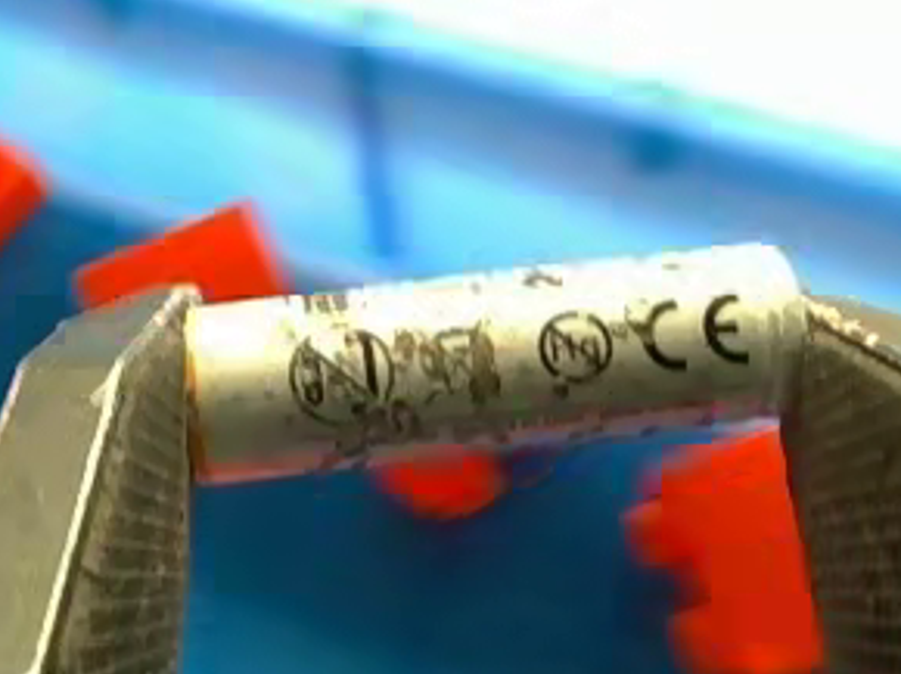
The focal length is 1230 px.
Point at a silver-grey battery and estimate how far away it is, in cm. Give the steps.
Pixel: (585, 352)
Opposite edges: (486, 275), (506, 445)
Apparent size = √((506 - 486)² + (445 - 275)²) = 171 px
Real size ≈ 1.4 cm
Depth = focal length · real size / apparent size = 1230 · 1.4 / 171 = 10.1 cm
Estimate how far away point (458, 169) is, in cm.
17.1
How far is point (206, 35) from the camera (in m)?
0.173
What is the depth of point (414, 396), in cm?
9.6
